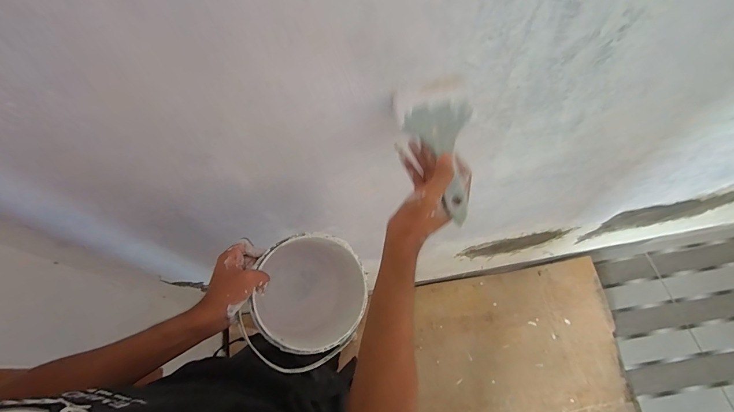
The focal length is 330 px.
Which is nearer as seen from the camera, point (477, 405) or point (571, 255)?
point (477, 405)

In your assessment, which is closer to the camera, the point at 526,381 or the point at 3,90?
the point at 3,90

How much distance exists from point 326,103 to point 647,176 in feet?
2.893

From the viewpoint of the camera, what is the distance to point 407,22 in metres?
0.345

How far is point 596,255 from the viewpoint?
5.115ft

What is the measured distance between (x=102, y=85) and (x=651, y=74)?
72.3 centimetres

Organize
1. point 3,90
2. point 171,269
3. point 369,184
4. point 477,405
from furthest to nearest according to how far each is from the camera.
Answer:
point 477,405, point 171,269, point 369,184, point 3,90

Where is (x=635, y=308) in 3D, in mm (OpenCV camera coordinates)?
(1186, 453, 1471)

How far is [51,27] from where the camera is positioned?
30.8cm

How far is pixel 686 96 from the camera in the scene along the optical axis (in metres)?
0.554

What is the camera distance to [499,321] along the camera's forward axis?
1453 mm

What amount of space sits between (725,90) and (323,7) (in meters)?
0.689

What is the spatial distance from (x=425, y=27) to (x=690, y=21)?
1.119ft

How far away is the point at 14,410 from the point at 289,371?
31.1 centimetres

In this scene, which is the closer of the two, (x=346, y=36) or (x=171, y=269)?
(x=346, y=36)

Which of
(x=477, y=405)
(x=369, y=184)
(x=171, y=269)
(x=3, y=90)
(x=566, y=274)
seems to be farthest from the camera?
(x=566, y=274)

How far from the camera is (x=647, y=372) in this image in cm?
134.2

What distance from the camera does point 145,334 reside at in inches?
16.49

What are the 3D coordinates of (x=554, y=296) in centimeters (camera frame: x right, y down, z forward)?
(82.4, 40.0, 146.3)

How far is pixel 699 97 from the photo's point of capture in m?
0.563

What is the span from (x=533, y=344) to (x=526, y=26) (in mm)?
1404

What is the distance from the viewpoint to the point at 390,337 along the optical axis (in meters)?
0.368

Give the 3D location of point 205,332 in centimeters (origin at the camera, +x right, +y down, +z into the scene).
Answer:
(-21.9, 17.2, 45.2)
